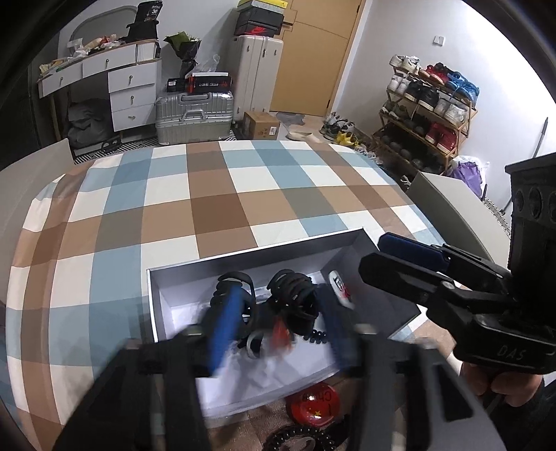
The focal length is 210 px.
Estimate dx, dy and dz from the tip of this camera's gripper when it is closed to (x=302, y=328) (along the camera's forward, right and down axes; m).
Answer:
(0.018, 0.018, 0.033)

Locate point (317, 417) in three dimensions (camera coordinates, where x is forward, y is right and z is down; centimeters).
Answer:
(12.0, 3.0, 14.0)

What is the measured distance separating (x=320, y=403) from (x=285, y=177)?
0.303 metres

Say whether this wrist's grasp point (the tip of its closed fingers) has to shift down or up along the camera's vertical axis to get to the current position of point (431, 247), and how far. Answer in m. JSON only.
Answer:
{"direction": "up", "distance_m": 0.027}

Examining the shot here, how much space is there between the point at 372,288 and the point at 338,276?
43 mm

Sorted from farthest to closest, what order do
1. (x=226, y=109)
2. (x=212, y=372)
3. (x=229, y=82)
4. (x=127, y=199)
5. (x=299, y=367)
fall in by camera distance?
(x=226, y=109) > (x=229, y=82) > (x=127, y=199) > (x=299, y=367) > (x=212, y=372)

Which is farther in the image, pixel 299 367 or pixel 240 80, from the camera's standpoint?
pixel 240 80

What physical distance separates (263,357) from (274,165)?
29.1 cm

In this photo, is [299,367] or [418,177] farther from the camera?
[418,177]

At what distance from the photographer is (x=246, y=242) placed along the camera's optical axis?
0.230 meters

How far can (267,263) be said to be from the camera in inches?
6.46

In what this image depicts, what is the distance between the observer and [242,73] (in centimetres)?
107.8

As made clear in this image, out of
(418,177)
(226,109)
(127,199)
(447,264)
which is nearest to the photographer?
(447,264)

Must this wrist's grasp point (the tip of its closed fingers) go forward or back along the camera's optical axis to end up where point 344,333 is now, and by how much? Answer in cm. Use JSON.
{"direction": "back", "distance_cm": 5.5}

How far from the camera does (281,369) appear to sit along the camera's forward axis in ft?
0.488

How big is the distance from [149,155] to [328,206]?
0.316 m

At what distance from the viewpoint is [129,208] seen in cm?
22.5

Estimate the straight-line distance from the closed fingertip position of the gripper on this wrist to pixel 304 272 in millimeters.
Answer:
79

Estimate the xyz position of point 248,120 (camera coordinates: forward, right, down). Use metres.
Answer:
(1.252, -0.193, -0.766)

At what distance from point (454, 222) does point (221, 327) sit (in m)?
0.456

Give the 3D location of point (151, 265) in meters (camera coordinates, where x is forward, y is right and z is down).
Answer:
(0.186, -0.126, 0.028)

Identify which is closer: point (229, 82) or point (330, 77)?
point (229, 82)

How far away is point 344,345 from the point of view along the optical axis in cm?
7.0

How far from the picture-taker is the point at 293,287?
0.147 meters

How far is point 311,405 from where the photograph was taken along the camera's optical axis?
126 mm

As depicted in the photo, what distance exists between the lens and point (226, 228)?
0.237 m

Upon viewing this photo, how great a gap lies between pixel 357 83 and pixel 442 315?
2.395 m
